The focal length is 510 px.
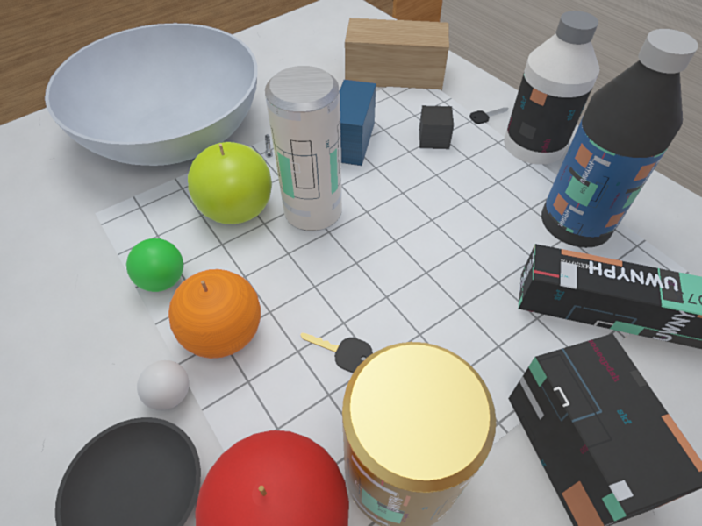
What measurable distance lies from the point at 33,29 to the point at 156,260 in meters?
2.260

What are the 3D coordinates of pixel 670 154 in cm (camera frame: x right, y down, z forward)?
(45.0, -15.3, 71.2)

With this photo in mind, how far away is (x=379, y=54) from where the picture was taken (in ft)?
1.808

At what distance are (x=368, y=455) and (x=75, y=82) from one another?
1.578ft

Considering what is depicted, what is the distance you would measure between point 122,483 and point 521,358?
28.6cm

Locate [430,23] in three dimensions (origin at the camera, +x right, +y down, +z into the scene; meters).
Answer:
(0.089, -0.268, 0.565)

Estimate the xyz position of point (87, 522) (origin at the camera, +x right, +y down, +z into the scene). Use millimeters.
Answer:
(-160, 157, 306)

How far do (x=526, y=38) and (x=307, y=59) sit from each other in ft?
1.274

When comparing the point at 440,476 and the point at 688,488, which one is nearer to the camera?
the point at 440,476

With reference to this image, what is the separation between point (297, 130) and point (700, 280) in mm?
311

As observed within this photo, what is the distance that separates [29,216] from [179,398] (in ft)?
0.841

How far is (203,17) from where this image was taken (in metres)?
2.126

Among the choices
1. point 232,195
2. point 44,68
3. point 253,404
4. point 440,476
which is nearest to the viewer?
point 440,476

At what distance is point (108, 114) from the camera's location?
528 millimetres

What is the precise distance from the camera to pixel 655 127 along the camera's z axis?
341mm

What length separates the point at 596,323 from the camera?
1.278 ft

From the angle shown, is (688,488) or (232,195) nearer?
(688,488)

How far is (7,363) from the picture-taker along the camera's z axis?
377mm

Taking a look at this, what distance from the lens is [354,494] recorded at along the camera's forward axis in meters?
0.300

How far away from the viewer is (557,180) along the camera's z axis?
424mm

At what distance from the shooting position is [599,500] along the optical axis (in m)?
0.273

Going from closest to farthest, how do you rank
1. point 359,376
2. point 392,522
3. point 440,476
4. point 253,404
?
point 440,476 → point 359,376 → point 392,522 → point 253,404
